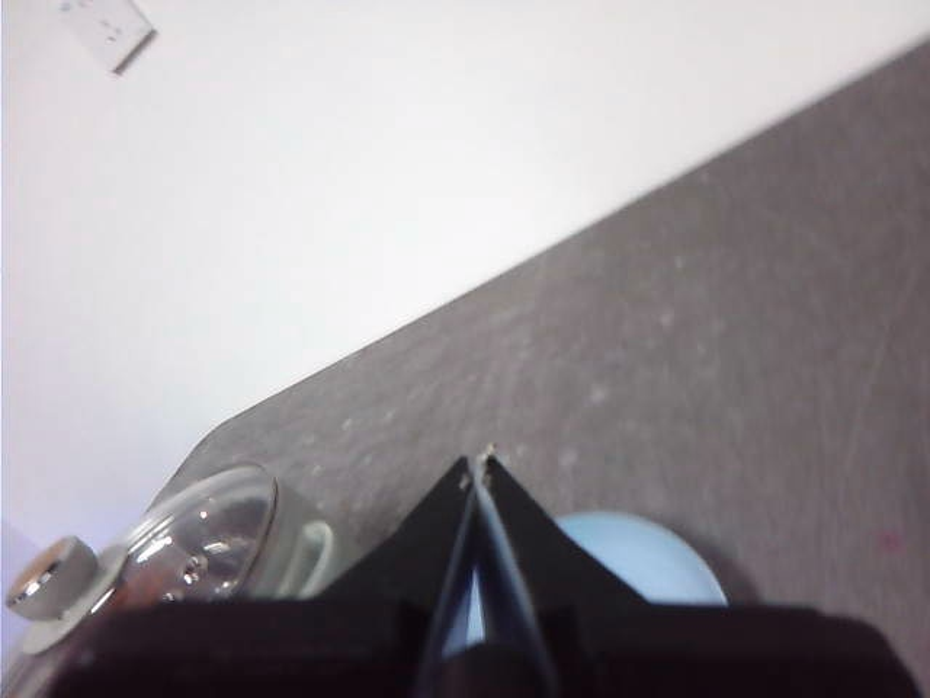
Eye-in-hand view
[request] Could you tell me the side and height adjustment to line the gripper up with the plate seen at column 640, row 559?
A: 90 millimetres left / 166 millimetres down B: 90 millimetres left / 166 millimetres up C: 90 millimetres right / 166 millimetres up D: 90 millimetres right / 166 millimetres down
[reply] D
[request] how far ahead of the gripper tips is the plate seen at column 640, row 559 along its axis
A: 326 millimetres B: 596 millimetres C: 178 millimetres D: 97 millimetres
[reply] C
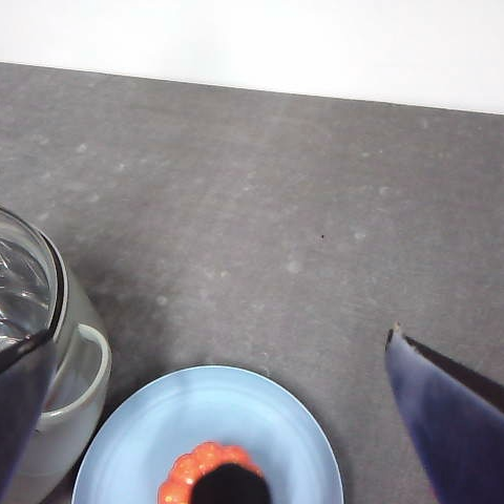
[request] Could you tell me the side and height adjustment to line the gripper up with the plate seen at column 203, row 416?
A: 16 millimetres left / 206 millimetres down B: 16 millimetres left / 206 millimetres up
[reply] A
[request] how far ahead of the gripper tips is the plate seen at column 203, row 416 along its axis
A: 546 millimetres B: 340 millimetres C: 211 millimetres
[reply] C
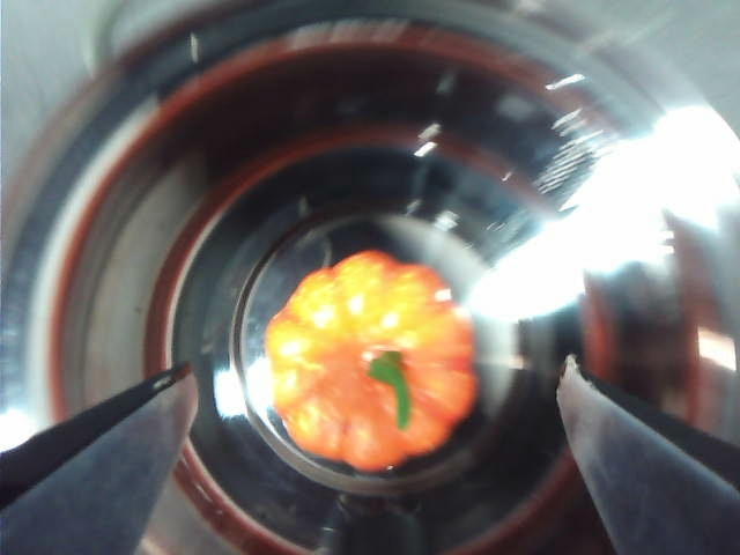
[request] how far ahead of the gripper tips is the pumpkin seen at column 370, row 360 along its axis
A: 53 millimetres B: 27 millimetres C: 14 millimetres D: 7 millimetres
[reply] A
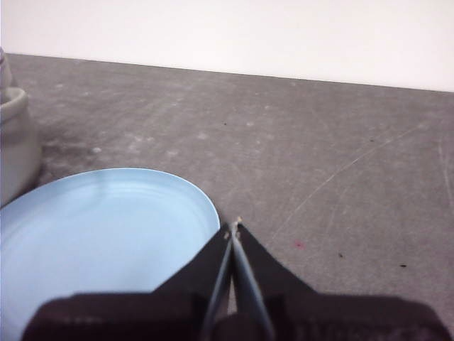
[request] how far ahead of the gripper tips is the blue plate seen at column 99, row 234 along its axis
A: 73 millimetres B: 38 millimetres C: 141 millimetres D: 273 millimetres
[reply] C
